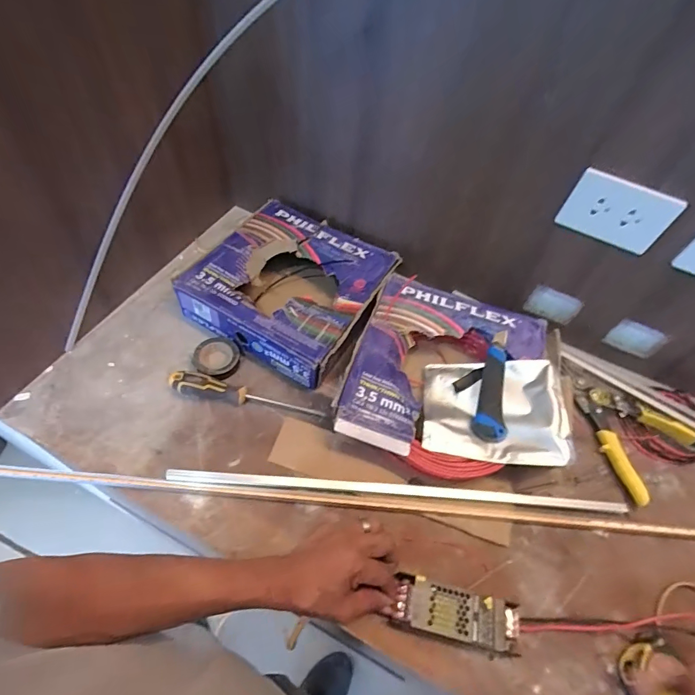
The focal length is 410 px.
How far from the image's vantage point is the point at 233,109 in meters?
0.595

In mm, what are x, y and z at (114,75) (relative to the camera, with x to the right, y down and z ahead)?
(-272, -317, 475)

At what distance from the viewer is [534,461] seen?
51.3cm

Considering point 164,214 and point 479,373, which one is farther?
point 164,214

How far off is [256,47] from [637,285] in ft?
1.981

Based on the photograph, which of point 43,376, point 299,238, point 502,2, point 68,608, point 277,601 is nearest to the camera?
point 68,608

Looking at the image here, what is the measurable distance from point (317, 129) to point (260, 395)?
0.433 meters

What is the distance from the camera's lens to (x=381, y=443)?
52.0 centimetres

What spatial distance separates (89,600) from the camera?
0.360 meters

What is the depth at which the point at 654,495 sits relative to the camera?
56.6 centimetres

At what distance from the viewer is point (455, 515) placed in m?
0.523

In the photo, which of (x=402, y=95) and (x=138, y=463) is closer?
(x=138, y=463)

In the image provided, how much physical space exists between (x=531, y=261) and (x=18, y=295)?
69.8cm

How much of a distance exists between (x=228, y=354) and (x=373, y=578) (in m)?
0.372

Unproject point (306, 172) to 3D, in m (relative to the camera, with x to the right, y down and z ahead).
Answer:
(-0.074, -0.317, 0.738)

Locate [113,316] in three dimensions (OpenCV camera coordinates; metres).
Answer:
(-0.372, -0.049, 0.647)

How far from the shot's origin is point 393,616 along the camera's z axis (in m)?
0.448

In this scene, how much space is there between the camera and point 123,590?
0.374 metres

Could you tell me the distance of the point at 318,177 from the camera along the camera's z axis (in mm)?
740

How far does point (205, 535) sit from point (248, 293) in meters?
0.355

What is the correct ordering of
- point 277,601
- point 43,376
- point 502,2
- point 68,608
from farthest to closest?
point 43,376
point 502,2
point 277,601
point 68,608

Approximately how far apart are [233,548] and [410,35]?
68.4cm

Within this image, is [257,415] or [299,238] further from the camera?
[299,238]
